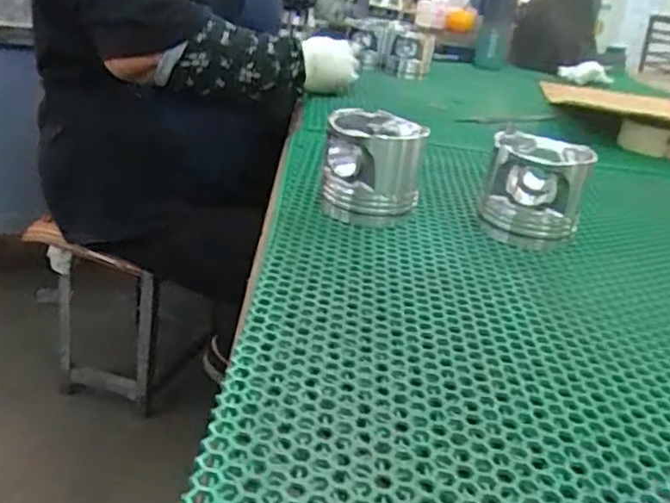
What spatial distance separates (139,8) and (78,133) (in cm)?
25.4

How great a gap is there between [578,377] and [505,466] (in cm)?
11.1

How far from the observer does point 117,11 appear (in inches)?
33.57

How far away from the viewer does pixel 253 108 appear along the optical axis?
0.961 meters

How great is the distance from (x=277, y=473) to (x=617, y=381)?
24.0 cm

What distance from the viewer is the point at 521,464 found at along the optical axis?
1.100 feet

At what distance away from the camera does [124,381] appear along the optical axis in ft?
4.273

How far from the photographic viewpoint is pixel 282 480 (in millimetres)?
310

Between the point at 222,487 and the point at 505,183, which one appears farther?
the point at 505,183

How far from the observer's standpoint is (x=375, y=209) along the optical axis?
58.5 centimetres

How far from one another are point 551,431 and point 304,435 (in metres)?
0.141

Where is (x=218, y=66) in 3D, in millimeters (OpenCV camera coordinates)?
(-161, -256, 890)

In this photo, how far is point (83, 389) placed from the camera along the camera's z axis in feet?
4.333

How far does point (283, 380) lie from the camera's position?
0.379 metres

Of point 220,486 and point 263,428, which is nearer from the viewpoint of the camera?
point 220,486

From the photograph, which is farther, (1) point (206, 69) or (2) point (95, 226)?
(2) point (95, 226)

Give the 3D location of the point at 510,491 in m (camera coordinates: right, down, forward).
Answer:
(0.087, 0.119, 0.318)

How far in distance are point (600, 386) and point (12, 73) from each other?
1239 millimetres

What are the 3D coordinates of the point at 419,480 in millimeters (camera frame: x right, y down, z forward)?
(42, 114, 320)

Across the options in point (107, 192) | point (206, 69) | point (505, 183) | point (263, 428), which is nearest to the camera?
point (263, 428)

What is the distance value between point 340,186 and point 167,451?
879 millimetres

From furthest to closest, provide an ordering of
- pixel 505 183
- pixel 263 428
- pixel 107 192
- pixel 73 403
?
pixel 73 403 > pixel 107 192 > pixel 505 183 > pixel 263 428

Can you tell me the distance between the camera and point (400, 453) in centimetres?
33.6
